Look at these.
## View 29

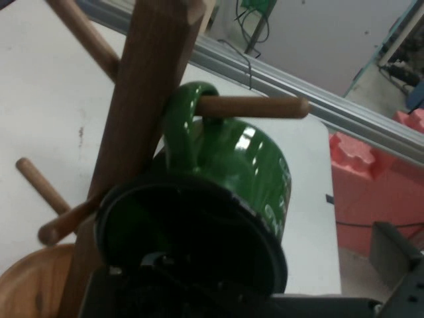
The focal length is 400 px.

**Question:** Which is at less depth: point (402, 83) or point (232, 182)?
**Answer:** point (232, 182)

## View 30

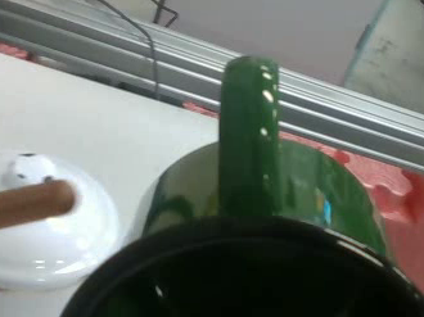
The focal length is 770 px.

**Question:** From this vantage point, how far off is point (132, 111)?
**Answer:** approximately 78.4 cm

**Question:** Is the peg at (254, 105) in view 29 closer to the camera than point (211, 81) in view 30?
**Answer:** yes

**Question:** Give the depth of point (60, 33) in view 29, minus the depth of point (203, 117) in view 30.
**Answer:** -12.8 cm

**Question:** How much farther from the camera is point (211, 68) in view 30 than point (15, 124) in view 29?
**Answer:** 50.9 cm

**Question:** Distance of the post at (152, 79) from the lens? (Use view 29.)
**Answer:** approximately 17.0 cm

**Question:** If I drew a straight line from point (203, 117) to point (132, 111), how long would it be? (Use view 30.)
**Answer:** approximately 7.7 cm

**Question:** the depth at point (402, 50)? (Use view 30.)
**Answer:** approximately 294.1 cm

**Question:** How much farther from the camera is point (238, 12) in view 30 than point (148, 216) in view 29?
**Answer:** 103.5 cm

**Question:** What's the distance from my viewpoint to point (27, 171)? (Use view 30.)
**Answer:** approximately 44.8 cm

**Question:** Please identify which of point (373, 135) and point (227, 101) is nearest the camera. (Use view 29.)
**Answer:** point (227, 101)

